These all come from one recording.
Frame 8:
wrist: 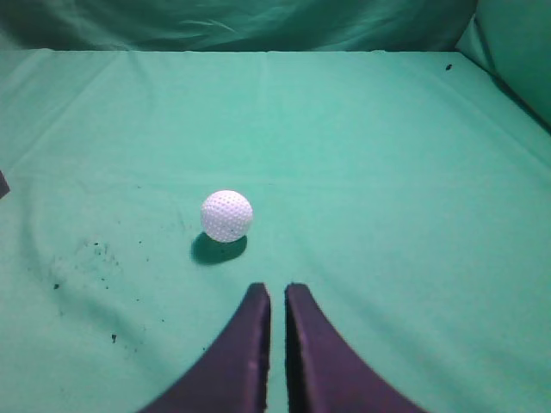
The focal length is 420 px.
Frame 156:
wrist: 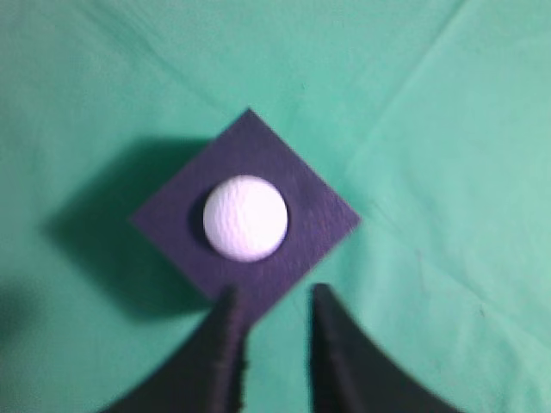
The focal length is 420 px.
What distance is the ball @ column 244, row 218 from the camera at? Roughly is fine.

About 7 in

